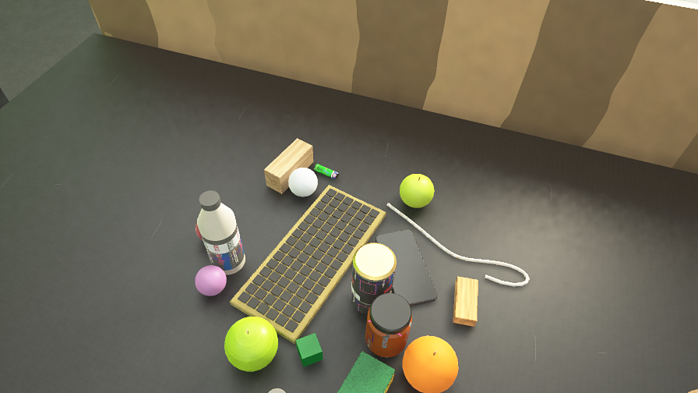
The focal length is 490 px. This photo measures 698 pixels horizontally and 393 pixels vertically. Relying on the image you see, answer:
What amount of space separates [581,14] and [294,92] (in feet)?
2.062

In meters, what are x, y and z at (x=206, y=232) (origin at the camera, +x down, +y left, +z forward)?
(0.056, 0.221, 0.755)

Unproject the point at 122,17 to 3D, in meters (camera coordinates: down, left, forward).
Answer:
(-0.471, 0.596, 1.285)

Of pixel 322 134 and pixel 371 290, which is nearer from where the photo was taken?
pixel 371 290

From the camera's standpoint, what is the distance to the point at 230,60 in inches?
50.06

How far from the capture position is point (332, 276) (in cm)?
83.1

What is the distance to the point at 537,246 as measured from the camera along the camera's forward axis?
2.950 feet

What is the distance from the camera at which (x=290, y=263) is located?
847 millimetres

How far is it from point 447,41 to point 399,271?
0.506 m

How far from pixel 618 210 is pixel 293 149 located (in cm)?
65.4

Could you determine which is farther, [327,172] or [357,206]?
[327,172]

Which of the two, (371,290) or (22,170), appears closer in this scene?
(371,290)

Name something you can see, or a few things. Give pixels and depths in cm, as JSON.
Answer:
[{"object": "battery", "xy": [326, 171], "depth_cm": 99.0}, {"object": "ball", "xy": [303, 182], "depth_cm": 92.2}, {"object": "block", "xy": [288, 164], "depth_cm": 95.2}]

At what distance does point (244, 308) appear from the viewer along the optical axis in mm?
793

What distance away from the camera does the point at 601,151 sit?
41.85 inches

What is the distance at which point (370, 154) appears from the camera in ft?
3.418

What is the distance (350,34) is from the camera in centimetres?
109.6

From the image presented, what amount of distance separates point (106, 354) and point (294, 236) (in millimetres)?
351
